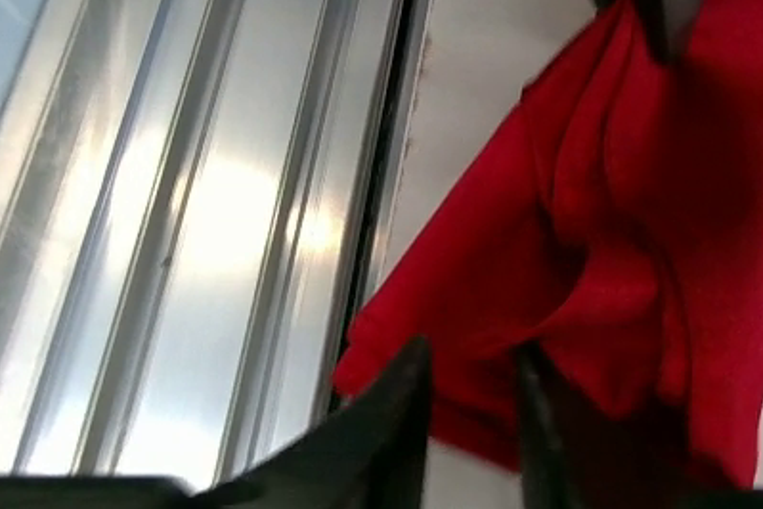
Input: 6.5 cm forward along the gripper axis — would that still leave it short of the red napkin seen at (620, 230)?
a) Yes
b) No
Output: b
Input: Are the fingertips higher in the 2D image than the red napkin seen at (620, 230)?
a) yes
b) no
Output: b
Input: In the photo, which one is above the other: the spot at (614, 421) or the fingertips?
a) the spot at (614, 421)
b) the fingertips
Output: b
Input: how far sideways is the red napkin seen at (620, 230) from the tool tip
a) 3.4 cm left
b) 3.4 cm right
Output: b
